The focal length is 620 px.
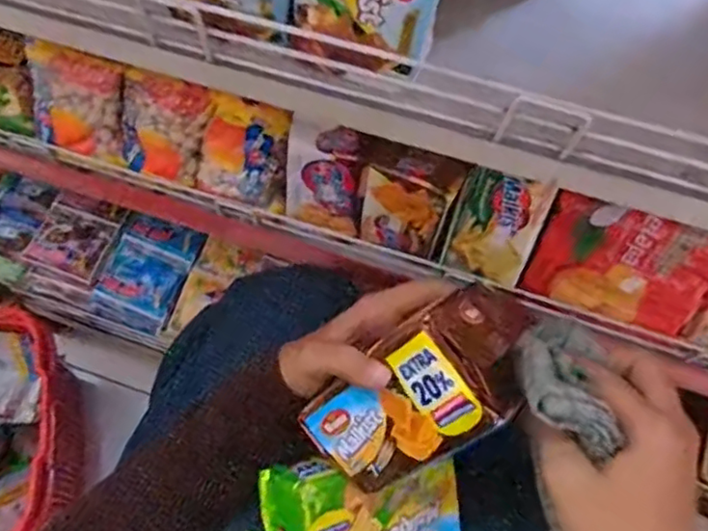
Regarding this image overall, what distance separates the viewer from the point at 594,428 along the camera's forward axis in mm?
297

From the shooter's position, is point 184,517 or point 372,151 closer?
point 184,517

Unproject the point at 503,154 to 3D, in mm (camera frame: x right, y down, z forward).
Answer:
(94, -70, 401)

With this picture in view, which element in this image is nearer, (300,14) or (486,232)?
(300,14)

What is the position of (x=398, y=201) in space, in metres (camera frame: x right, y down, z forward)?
(0.037, -0.054, 0.526)

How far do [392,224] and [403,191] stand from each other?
0.06 metres

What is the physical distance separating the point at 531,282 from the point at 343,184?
0.628 feet

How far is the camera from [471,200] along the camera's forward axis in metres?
0.54

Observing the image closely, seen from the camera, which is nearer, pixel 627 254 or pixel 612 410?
pixel 612 410

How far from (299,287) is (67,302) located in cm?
47.2

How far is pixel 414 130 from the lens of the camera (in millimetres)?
412

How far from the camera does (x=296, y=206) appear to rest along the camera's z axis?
22.84 inches

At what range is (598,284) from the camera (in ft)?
1.81

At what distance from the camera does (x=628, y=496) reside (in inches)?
11.78

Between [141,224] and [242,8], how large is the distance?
505mm

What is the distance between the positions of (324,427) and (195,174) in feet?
1.07

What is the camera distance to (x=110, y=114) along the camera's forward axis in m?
0.60

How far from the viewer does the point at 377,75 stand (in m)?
0.38

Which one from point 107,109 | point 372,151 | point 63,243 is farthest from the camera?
point 63,243

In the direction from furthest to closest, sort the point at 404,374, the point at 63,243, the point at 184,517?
the point at 63,243
the point at 184,517
the point at 404,374

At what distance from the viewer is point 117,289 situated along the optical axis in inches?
30.21

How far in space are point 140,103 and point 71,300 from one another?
376 millimetres

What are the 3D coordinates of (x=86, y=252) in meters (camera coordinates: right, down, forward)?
(-0.353, -0.017, 0.787)
